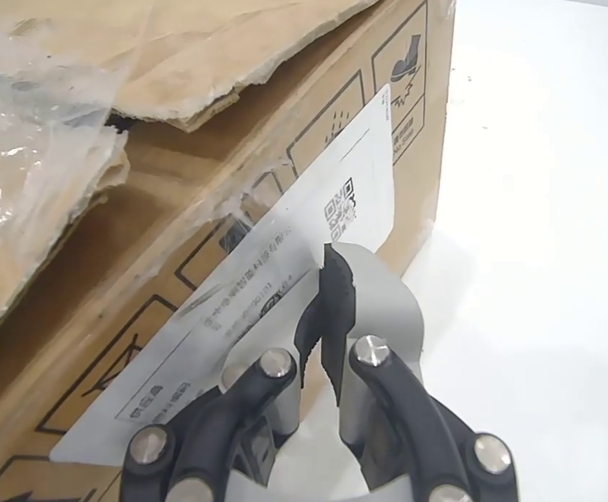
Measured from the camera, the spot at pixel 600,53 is 284 mm away.
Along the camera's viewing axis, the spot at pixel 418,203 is 195 mm out.
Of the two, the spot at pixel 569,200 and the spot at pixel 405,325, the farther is the spot at pixel 569,200.
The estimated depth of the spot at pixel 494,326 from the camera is 194 mm.
